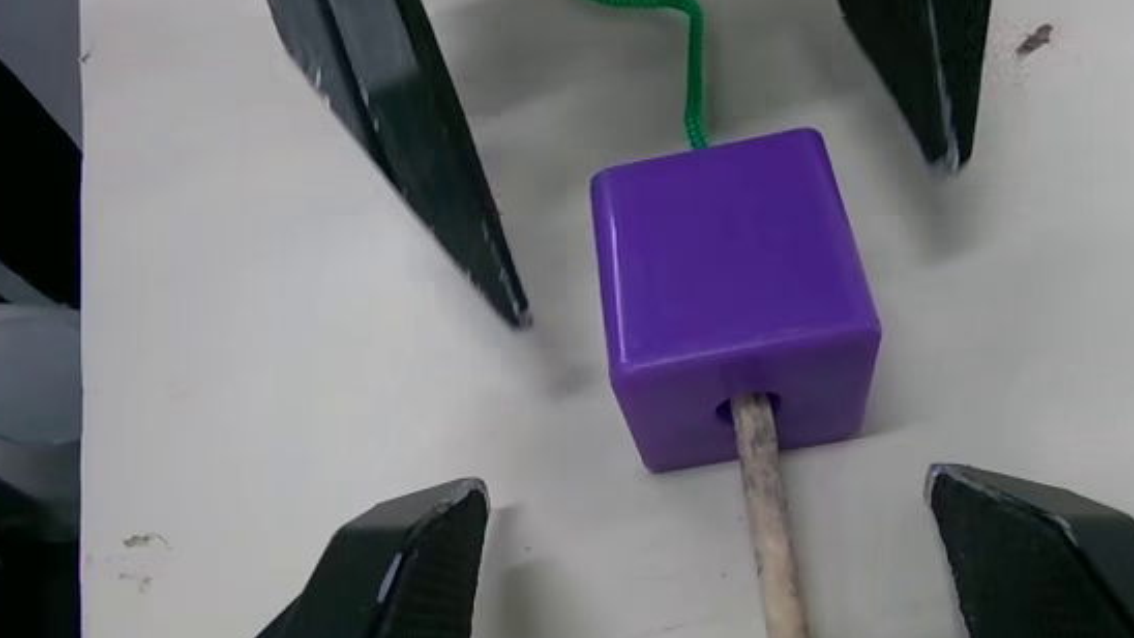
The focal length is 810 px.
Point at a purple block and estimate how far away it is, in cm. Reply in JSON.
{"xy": [737, 293], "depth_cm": 8.8}
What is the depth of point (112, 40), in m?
0.17
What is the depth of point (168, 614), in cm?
11.2
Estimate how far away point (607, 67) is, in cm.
14.2
